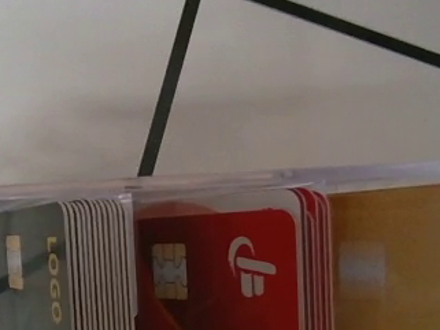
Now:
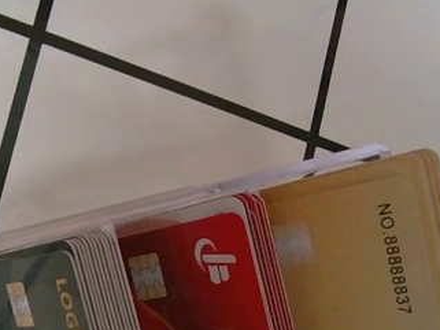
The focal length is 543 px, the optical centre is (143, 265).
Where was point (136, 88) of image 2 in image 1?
[308, 33]
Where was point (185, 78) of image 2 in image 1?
[366, 20]
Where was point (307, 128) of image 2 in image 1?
out of view
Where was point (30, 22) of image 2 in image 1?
out of view
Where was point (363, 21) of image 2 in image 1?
out of view
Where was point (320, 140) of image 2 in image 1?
out of view
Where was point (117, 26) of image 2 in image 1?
out of view
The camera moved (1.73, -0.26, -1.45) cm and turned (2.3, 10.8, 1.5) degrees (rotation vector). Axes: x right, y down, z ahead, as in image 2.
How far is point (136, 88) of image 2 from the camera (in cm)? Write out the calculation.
In image 1: (308, 33)
Lens distortion: small
With the camera's turn undone = (308, 33) rotated by (-2.3, -10.8, -1.5) degrees = (194, 64)
Disparity in x = 194 - 136 = 58 px
Pixels from centre = 194 - 143 = 51 px
Depth = (focal length * move right - pixels from centre * move ahead) / disparity = (543 * 1.73 - 51 * (-1.45)) / 58 = (939.39 - (-73.95)) / 58 = 1013.34 / 58 = 17.5 cm
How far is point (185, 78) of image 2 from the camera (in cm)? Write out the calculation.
In image 1: (366, 20)
Lens distortion: small
With the camera's turn undone = (366, 20) rotated by (-2.3, -10.8, -1.5) degrees = (246, 54)
Disparity in x = 246 - 185 = 61 px
Pixels from centre = 246 - 143 = 103 px
Depth = (focal length * move right - pixels from centre * move ahead) / disparity = (543 * 1.73 - 103 * (-1.45)) / 61 = (939.39 - (-149.35)) / 61 = 1088.74 / 61 = 17.8 cm
